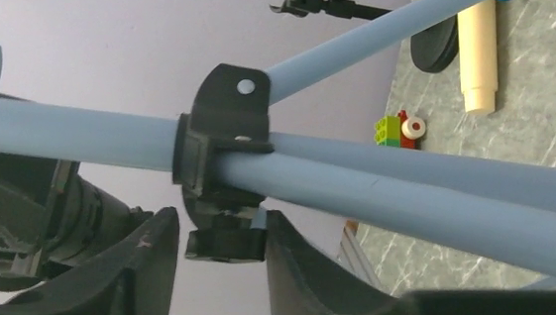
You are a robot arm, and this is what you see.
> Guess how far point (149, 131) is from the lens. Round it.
~14 cm.
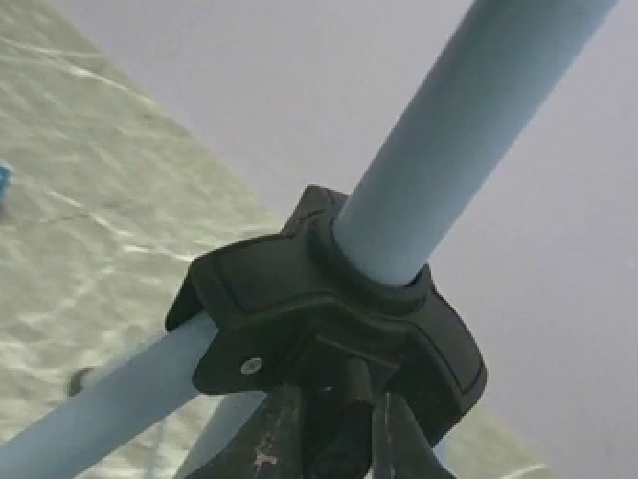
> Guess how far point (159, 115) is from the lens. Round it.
~73 cm.
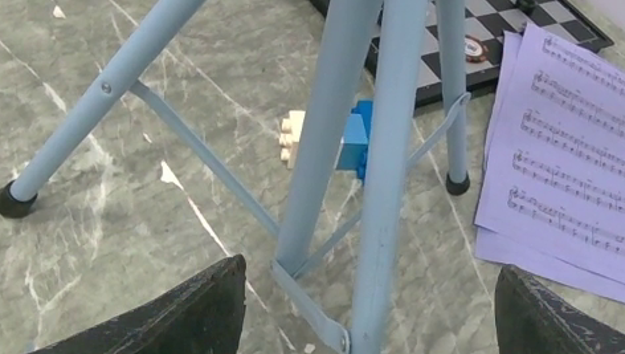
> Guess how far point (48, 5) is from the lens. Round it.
~52 cm.
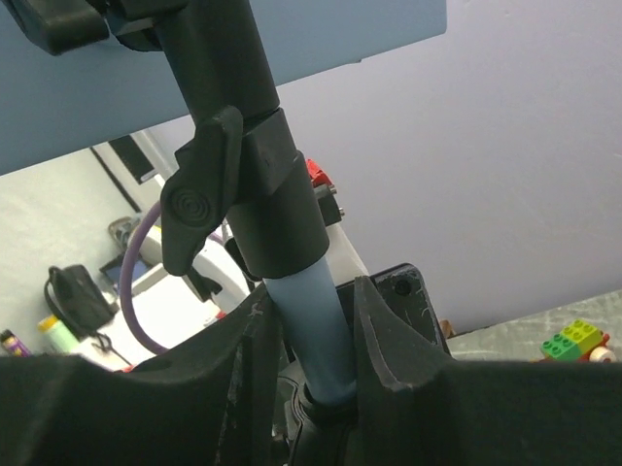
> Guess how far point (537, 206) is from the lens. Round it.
~61 cm.
